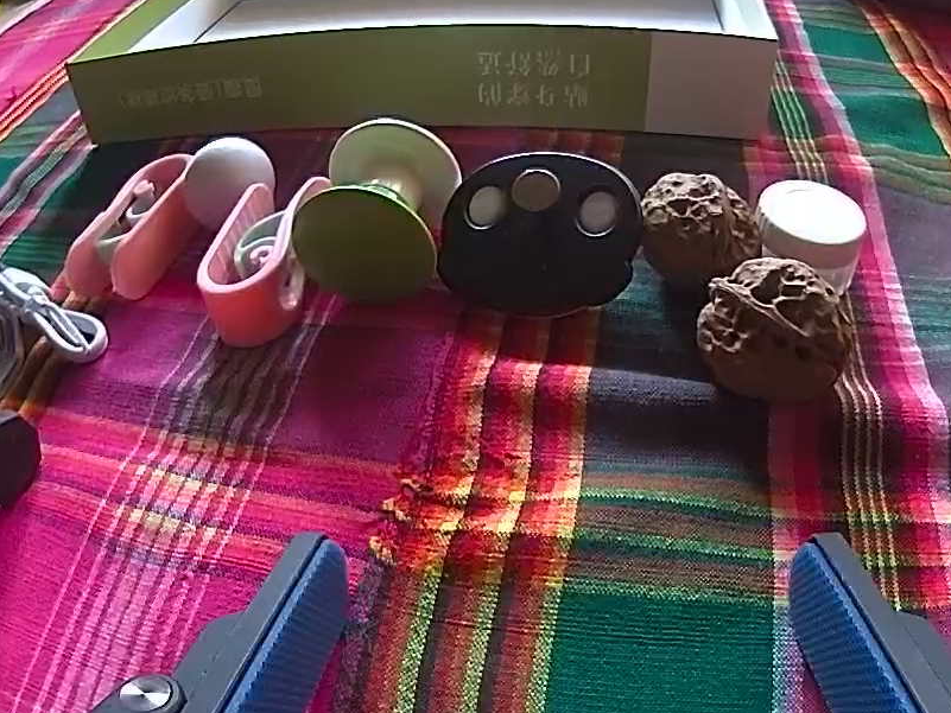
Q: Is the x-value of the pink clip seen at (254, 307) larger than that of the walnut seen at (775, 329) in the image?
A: no
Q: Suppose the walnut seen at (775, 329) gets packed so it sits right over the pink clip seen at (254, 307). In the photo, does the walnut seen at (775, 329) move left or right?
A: left
